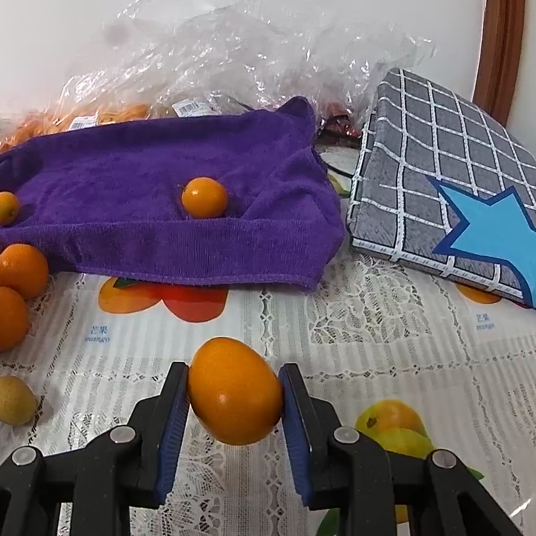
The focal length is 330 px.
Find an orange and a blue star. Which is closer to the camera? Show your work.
Orange: at (234, 392), depth ≈ 9.6 cm
Blue star: at (494, 230), depth ≈ 20.4 cm
Depths: 9.6 < 20.4
Closer: orange
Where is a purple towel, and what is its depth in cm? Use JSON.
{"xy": [97, 193], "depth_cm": 28.3}
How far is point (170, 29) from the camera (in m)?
0.356
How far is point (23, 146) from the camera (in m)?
0.322
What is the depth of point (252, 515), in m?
0.114
